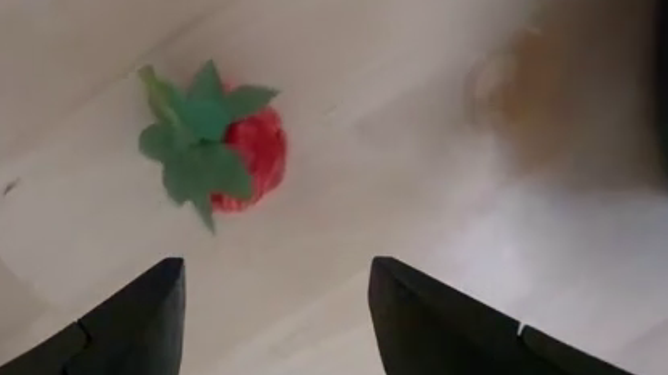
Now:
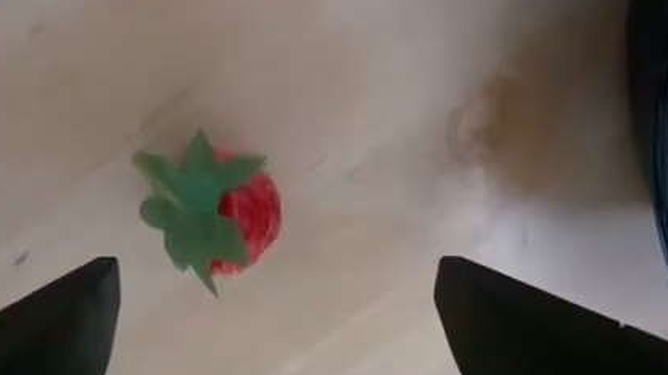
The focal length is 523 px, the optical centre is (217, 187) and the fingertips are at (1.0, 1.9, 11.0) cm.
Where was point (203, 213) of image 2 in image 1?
[207, 142]
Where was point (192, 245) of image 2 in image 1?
[191, 180]
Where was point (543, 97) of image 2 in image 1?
[564, 61]
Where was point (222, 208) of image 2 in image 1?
[228, 137]
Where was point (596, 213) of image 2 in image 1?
[603, 192]
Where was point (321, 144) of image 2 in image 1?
[333, 87]
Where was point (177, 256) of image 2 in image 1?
[175, 191]
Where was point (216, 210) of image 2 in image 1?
[221, 139]
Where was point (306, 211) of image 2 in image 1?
[313, 158]
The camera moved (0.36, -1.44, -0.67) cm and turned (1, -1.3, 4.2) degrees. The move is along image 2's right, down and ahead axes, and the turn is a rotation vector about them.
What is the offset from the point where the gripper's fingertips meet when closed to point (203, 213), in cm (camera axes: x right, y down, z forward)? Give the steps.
Same point in image 1: (207, 142)
Lens distortion: small
With the camera's turn undone = (207, 142) rotated by (-1, 1.3, -4.2) degrees = (216, 152)
Disparity in y = 152 - 213 = -61 px
Pixels from centre = 152 - 187 = -35 px
Depth = (focal length * move down - pixels from centre * move ahead) / disparity = (523 * (-1.44) - (-35) * (-0.67)) / (-61) = (-753.12 - 23.45) / (-61) = -776.57 / (-61) = 12.7 cm
Right of the camera = (x - centre x) * depth / focal length = (203 - 217) * 12.7 / 523 = -0.3 cm
Down from the camera = (y - centre y) * depth / focal length = (213 - 187) * 12.7 / 523 = 0.6 cm
From the fingertips = (right, down, depth) - fingertips = (-0.3, 0.6, 12.7) - (1.0, 1.9, 11.0) = (-1.3, -1.3, 1.7) cm
Between the fingers? no
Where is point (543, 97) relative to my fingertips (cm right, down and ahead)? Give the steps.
Same point in image 1: (564, 61)
Lens distortion: small
With the camera's turn undone = (564, 61) rotated by (-1, 1.3, -4.2) degrees = (570, 43)
Disparity in y = 43 - 97 = -54 px
Pixels from centre = 43 - 187 = -144 px
Depth = (focal length * move down - pixels from centre * move ahead) / disparity = (523 * (-1.44) - (-144) * (-0.67)) / (-54) = (-753.12 - 96.48) / (-54) = -849.6 / (-54) = 15.7 cm
Right of the camera = (x - centre x) * depth / focal length = (543 - 217) * 15.7 / 523 = 9.8 cm
Down from the camera = (y - centre y) * depth / focal length = (97 - 187) * 15.7 / 523 = -2.7 cm
From the fingertips = (right, down, depth) - fingertips = (9.8, -2.7, 15.7) - (1.0, 1.9, 11.0) = (8.8, -4.6, 4.7) cm
Between the fingers? no
